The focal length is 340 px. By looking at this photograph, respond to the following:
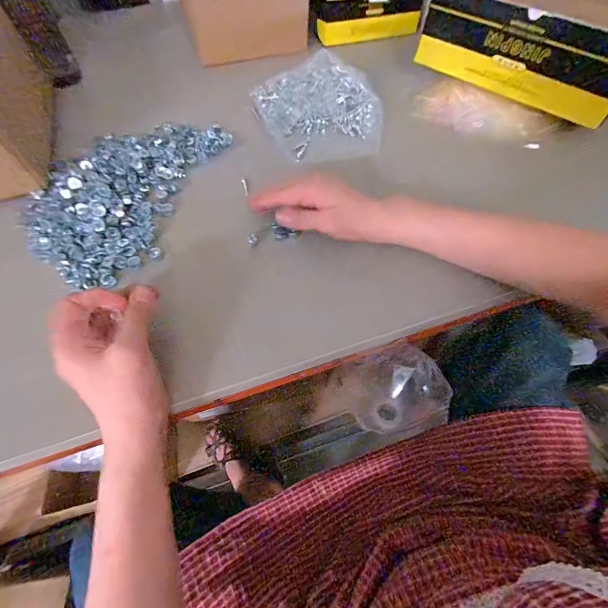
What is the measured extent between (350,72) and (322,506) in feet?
2.165

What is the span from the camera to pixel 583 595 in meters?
0.190

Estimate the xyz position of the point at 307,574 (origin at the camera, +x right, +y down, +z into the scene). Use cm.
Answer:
(0.4, 32.0, 39.8)

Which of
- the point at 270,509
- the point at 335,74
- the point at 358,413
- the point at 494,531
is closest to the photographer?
the point at 494,531

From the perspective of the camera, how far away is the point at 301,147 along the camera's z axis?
0.498m

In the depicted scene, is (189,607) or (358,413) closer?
(189,607)

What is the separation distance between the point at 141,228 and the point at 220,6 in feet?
1.627

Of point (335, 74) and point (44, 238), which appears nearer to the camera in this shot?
point (44, 238)

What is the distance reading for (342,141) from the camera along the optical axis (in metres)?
0.504

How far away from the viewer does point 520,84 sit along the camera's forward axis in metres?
0.484

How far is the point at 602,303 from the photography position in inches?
12.04

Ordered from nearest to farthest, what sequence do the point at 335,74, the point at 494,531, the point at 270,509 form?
1. the point at 494,531
2. the point at 270,509
3. the point at 335,74

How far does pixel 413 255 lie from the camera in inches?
15.12

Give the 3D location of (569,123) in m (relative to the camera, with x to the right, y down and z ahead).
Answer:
(0.368, -0.250, 0.465)

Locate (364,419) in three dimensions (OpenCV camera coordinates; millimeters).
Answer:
(88, 170, 494)

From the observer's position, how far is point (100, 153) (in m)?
0.467

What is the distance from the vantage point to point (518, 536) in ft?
1.173

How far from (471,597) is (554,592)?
0.090 m

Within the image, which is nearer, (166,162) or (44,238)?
(44,238)

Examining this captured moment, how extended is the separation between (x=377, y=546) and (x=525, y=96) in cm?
64.0

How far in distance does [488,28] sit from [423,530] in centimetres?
68.0

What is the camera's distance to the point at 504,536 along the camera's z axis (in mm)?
362

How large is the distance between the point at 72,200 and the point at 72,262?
0.289 ft
